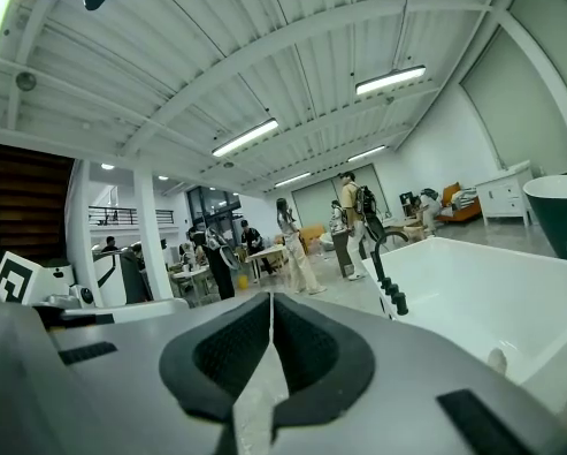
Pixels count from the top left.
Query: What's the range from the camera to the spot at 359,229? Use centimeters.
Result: 254.4 cm
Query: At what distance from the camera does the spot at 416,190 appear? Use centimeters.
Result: 467.3 cm
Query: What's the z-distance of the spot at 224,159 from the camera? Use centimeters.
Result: 350.5 cm
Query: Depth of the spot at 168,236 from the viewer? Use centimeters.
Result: 583.9 cm
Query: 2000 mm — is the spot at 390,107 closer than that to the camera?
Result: No
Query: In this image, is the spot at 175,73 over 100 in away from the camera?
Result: No
